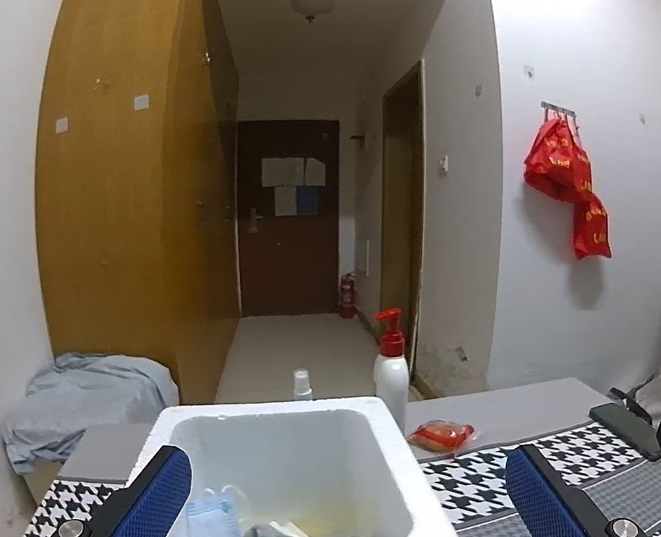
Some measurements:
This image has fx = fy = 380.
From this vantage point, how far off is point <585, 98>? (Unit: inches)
53.7 in
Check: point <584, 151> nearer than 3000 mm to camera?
yes
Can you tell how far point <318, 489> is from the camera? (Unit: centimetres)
28.3 cm
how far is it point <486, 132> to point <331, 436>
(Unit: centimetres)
153.2 cm
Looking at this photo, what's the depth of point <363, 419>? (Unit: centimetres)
26.7 cm
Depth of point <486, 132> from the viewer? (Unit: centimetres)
145.9 cm
